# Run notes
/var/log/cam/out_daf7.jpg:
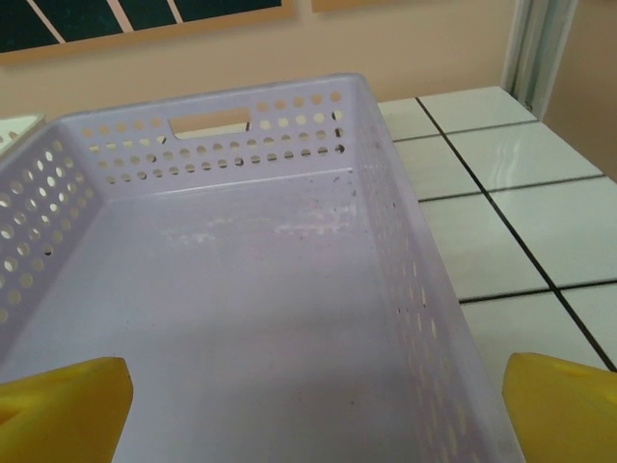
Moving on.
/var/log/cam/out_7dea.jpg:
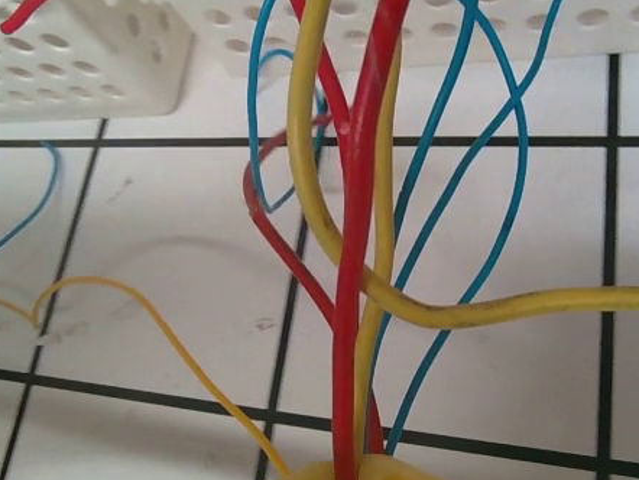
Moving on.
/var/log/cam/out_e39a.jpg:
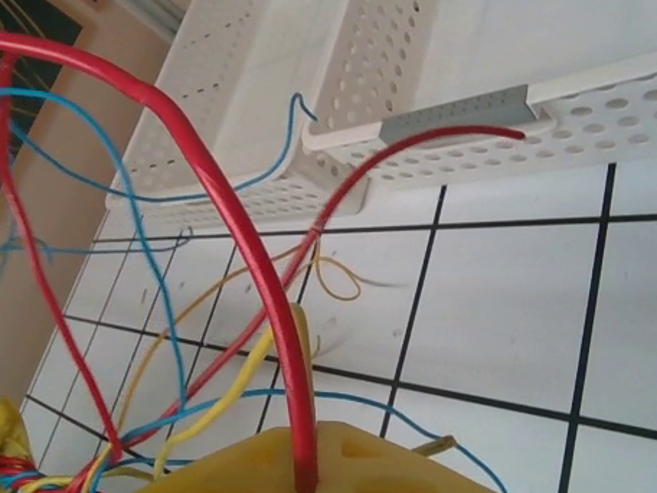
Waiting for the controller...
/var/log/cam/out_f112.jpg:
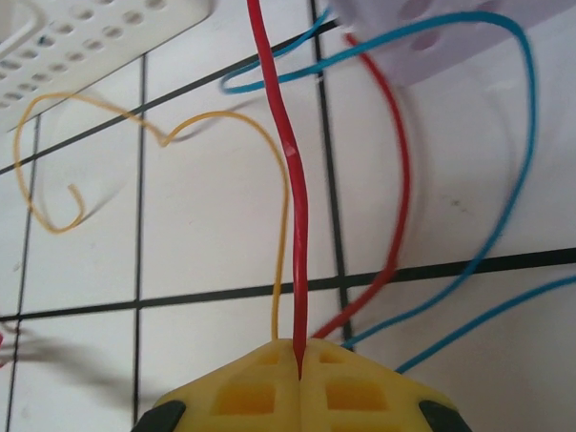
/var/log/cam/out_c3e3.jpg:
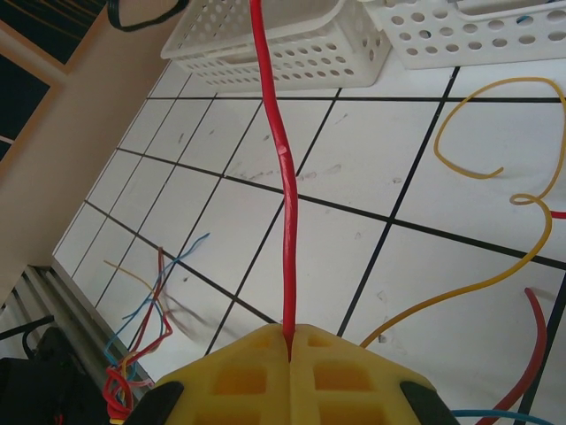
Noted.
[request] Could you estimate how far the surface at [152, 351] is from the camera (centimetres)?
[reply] The surface at [152, 351] sits about 32.1 cm away.
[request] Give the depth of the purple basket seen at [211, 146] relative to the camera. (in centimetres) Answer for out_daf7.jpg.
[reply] I'd say 32.8 cm.
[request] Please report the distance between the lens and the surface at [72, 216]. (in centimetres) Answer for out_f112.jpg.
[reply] I'd estimate 20.9 cm.
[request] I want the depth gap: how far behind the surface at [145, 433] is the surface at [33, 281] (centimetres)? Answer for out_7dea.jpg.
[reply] The surface at [33, 281] sits 3.8 cm further back.
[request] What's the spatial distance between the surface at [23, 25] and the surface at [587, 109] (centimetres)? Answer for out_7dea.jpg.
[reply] approx 18.1 cm
